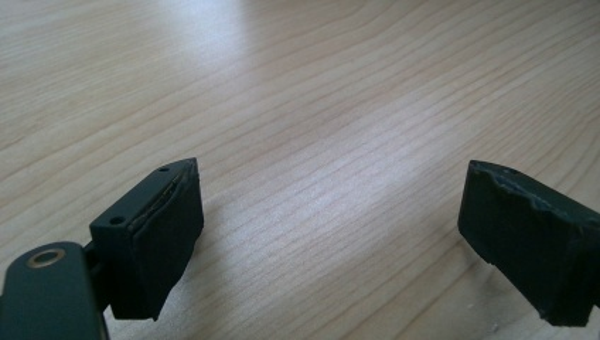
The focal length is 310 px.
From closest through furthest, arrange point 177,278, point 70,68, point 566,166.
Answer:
point 177,278
point 566,166
point 70,68

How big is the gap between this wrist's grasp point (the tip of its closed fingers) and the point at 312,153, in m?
0.015

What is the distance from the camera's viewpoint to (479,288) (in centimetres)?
9.4

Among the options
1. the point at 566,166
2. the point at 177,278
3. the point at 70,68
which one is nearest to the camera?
the point at 177,278

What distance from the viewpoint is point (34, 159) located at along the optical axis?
0.114 metres

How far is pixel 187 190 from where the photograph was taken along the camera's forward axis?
0.081 m

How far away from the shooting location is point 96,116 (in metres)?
0.123

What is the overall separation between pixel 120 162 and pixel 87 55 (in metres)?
0.063

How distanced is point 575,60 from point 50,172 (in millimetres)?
226

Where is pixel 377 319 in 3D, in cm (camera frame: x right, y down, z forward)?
(2.3, 4.4, 9.0)

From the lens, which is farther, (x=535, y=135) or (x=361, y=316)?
(x=535, y=135)

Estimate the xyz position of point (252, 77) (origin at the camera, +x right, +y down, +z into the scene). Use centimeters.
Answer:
(-2.1, -4.0, 13.4)

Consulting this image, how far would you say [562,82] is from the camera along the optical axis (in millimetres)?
134

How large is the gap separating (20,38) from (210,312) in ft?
0.513

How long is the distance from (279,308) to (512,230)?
0.065 meters

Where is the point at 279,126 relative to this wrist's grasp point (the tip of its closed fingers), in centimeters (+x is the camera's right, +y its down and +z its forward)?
(-1.8, -2.5, 0.8)

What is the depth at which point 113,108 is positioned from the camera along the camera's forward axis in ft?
0.410

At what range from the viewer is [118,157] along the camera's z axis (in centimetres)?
11.4

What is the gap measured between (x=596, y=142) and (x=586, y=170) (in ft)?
0.052

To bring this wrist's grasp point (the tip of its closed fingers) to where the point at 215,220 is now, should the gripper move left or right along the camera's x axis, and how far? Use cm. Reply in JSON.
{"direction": "left", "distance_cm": 3.8}

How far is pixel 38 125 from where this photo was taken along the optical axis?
12.1cm

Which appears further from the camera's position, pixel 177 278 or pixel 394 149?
pixel 394 149

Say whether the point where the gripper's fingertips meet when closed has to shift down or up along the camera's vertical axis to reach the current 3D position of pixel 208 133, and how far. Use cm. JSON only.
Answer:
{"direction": "up", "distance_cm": 2.2}

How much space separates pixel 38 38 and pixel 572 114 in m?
0.239

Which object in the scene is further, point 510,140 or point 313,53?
point 313,53

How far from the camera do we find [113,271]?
0.200 ft

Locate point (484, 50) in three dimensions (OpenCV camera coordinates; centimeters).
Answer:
(8.7, -5.6, 14.3)
